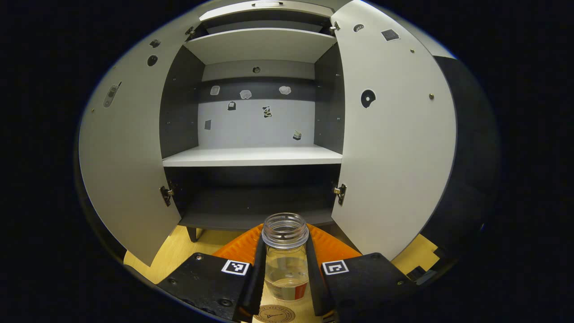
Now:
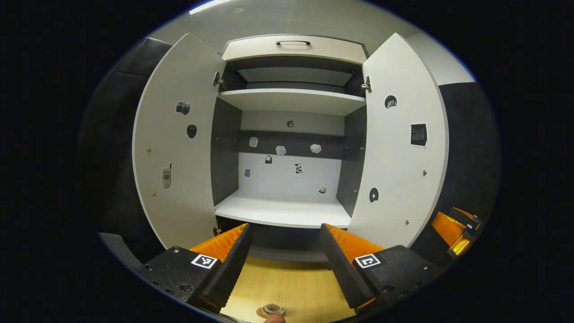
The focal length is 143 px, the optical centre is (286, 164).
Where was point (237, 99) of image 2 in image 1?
[202, 46]
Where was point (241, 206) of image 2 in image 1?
[198, 154]
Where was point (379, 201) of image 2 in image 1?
[377, 101]
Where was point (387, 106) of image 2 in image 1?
[356, 30]
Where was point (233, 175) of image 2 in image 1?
[192, 131]
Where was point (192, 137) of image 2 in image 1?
[150, 65]
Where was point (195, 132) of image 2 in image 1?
[154, 62]
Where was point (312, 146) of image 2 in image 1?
[281, 88]
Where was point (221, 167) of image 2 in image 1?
[177, 111]
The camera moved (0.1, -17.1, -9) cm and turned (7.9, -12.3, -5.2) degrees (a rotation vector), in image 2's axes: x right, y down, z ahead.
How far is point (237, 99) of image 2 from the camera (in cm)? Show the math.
In image 1: (202, 46)
Lens distortion: too large to triangulate
Depth by eye ≈ 43.9 cm
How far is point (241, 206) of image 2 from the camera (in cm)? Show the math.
In image 1: (198, 154)
Lens distortion: too large to triangulate
Depth by eye ≈ 48.2 cm
